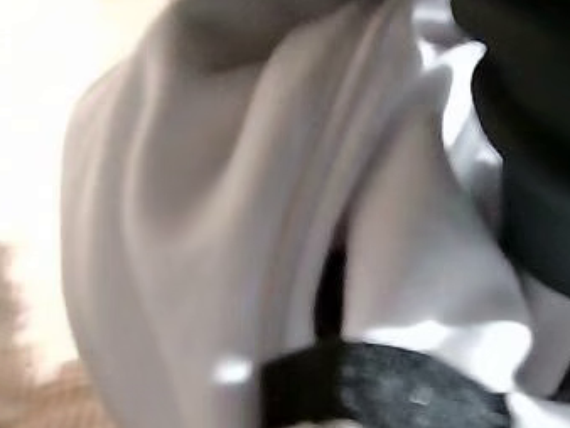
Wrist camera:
Can you tell how far the spot at pixel (x=503, y=24) is from the camera? [centimetres]
5.9 centimetres.
Distance of the spot at pixel (x=496, y=49) from the lens? [centimetres]
6.2 centimetres.
Report the point-to-point distance between the spot at pixel (x=322, y=417) and the spot at pixel (x=473, y=26). [centimetres]
5.1 centimetres.
Give me the range from the camera to the spot at pixel (x=516, y=150). [centimetres]
6.6 centimetres.
How much distance separates the camera from the spot at pixel (x=473, y=26)? [centimetres]
6.3 centimetres.
I'm wondering how far the spot at pixel (x=503, y=24) is from the spot at pixel (x=496, y=49). [centimetres]
0.4 centimetres.
